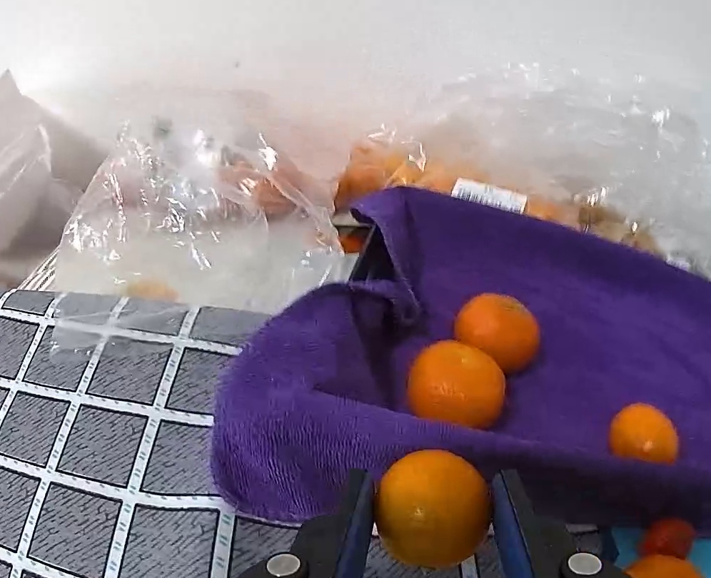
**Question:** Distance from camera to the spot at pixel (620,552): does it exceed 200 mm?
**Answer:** No.

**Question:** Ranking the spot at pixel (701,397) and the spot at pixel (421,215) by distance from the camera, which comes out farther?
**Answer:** The spot at pixel (421,215).

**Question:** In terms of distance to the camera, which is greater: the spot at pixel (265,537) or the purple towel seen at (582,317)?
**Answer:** The purple towel seen at (582,317).

